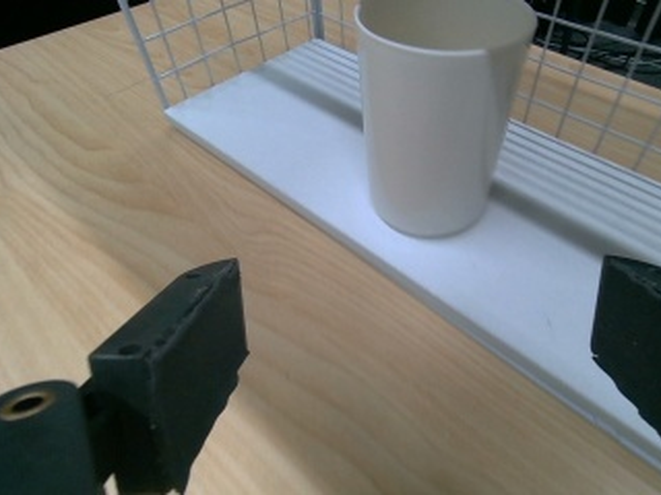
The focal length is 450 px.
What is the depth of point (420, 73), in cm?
16.4
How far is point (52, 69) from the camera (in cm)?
39.1
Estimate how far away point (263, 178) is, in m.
0.27
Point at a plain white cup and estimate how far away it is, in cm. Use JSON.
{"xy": [441, 114], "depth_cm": 17.8}
